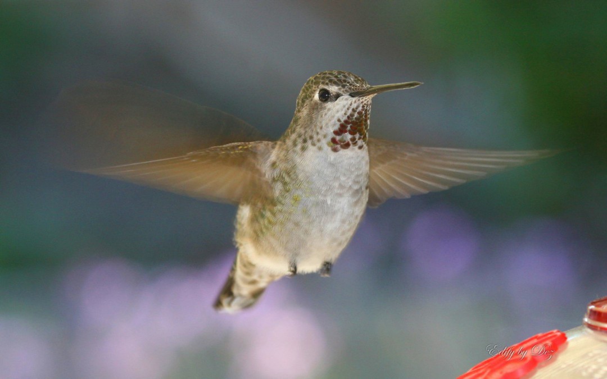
What's the real length of the hovering hummingbird at (x=268, y=173), longest dimension? Answer in cm. Tell me briefly.

Somewhere around 10.5 cm.

What is the distance between the camera and the hovering hummingbird at (x=268, y=173)? Answer in cm. Tell me briefly.

Approximately 18.3 cm.

